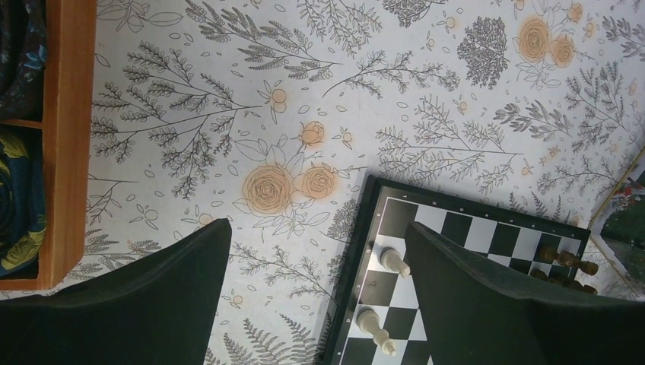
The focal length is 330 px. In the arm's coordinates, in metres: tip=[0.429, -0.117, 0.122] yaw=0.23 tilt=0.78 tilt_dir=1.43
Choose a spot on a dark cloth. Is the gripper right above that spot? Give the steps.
Dark cloth: pixel (20, 146)
Where the gripper would land: (271, 188)
Offset right in the picture ≈ -0.133 m
Offset up in the picture ≈ 0.035 m
Picture right, in the arm's axes = (cos(yaw), sin(yaw)) = (cos(0.23), sin(0.23)) = (0.974, 0.228)
Picture up, in the arm's axes = (-sin(yaw), cos(yaw)) = (-0.228, 0.974)
Move = offset right × picture right + offset up × picture up = -0.133 × (0.974, 0.228) + 0.035 × (-0.228, 0.974) = (-0.138, 0.004) m
Target = tip + move = (0.429, -0.117) + (-0.138, 0.004) = (0.291, -0.113) m
Distance to move = √((-0.138)² + 0.004²) = 0.138 m
Lined up (within 0.02 m)? 0.138 ≥ 0.02, so no
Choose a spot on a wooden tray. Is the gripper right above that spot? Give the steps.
Wooden tray: pixel (63, 125)
Where the gripper would land: (271, 188)
Offset right in the picture ≈ -0.118 m
Offset up in the picture ≈ 0.046 m
Picture right, in the arm's axes = (cos(yaw), sin(yaw)) = (cos(0.23), sin(0.23)) = (0.974, 0.228)
Picture up, in the arm's axes = (-sin(yaw), cos(yaw)) = (-0.228, 0.974)
Move = offset right × picture right + offset up × picture up = -0.118 × (0.974, 0.228) + 0.046 × (-0.228, 0.974) = (-0.125, 0.018) m
Target = tip + move = (0.429, -0.117) + (-0.125, 0.018) = (0.304, -0.099) m
Distance to move = √((-0.125)² + 0.018²) = 0.126 m
Lined up (within 0.02 m)? 0.126 ≥ 0.02, so no
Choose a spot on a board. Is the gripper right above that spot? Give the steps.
Board: pixel (500, 233)
Where the gripper would land: (271, 188)
Offset right in the picture ≈ 0.220 m
Offset up in the picture ≈ -0.055 m
Picture right, in the arm's axes = (cos(yaw), sin(yaw)) = (cos(0.23), sin(0.23)) = (0.974, 0.228)
Picture up, in the arm's axes = (-sin(yaw), cos(yaw)) = (-0.228, 0.974)
Move = offset right × picture right + offset up × picture up = 0.220 × (0.974, 0.228) + (-0.055) × (-0.228, 0.974) = (0.227, -0.003) m
Target = tip + move = (0.429, -0.117) + (0.227, -0.003) = (0.656, -0.120) m
Distance to move = √(0.227² + (-0.003)²) = 0.227 m
Lined up (within 0.02 m)? 0.227 ≥ 0.02, so no
